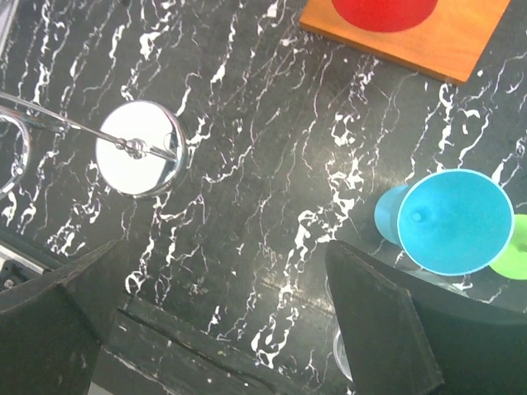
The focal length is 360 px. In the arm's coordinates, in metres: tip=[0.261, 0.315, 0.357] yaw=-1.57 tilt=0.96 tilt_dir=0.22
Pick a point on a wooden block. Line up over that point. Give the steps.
Wooden block: at (440, 45)
Going straight down, the gripper lands at: (295, 228)
Offset right in the picture ≈ 0.174 m
Offset up in the picture ≈ 0.213 m
Picture right, in the arm's axes = (cos(yaw), sin(yaw)) = (cos(-1.57), sin(-1.57)) = (0.001, -1.000)
Picture up, in the arm's axes = (-sin(yaw), cos(yaw)) = (1.000, 0.001)
Move = offset right * picture right + offset up * picture up = 0.174 * (0.001, -1.000) + 0.213 * (1.000, 0.001) = (0.213, -0.174) m
Goal = tip + move = (0.261, 0.315) + (0.213, -0.174) = (0.474, 0.141) m
Distance to move = sqrt(0.213^2 + (-0.174)^2) = 0.275 m
Lined up before the move (within 0.02 m)? 0.275 >= 0.02, so no
